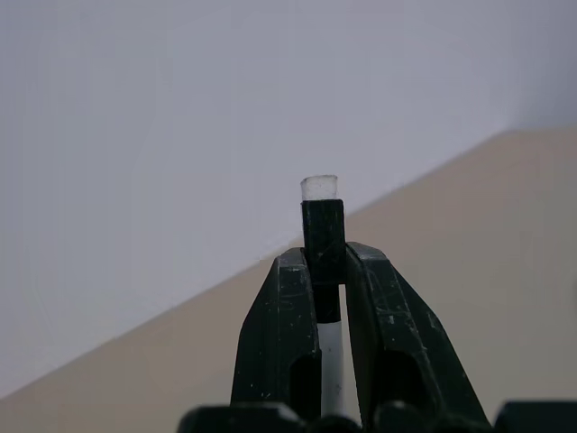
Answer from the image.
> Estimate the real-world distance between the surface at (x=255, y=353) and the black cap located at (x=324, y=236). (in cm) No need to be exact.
4
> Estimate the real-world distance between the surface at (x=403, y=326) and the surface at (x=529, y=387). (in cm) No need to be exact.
27
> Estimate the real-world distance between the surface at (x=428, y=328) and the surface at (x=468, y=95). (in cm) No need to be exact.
83
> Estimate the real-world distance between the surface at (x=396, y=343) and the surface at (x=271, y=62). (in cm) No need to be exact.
56
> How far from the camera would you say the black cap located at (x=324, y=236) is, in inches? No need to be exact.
4
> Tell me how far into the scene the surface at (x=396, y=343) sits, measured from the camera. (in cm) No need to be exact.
6
